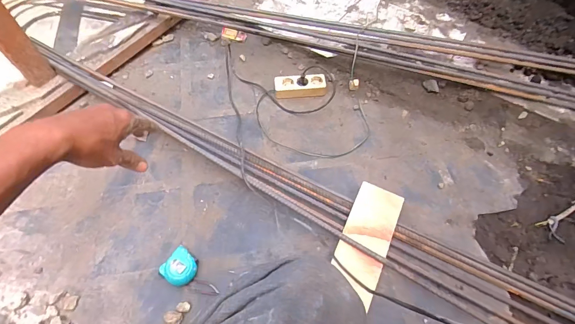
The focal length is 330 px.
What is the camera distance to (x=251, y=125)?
0.958 meters

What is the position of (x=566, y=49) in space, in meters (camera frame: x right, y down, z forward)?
(0.862, -0.348, 1.029)

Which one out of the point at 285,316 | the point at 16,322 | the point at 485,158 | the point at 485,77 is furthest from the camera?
the point at 485,77

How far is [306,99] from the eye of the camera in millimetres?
1006

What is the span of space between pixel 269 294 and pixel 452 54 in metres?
1.030

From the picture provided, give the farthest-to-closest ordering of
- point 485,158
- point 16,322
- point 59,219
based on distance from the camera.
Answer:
point 485,158, point 59,219, point 16,322

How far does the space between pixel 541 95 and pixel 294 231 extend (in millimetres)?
813

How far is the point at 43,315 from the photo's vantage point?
2.208 ft

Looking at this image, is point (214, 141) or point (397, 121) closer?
point (214, 141)

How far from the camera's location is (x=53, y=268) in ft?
2.399

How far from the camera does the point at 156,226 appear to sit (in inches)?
31.05

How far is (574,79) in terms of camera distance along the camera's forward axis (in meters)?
1.000

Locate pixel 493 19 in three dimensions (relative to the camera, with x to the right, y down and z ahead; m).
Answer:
(0.704, -0.483, 1.132)

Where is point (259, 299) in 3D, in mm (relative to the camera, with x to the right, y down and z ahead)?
(-26, 128, 311)

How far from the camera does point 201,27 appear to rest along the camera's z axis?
1176 mm

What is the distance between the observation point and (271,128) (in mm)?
961

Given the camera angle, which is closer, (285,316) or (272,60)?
(285,316)

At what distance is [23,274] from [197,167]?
43.5 centimetres

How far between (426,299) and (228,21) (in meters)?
1.028

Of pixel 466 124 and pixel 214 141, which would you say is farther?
pixel 466 124

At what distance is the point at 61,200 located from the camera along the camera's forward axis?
0.824 metres

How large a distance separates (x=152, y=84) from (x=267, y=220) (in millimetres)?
587

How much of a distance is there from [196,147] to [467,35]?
956mm
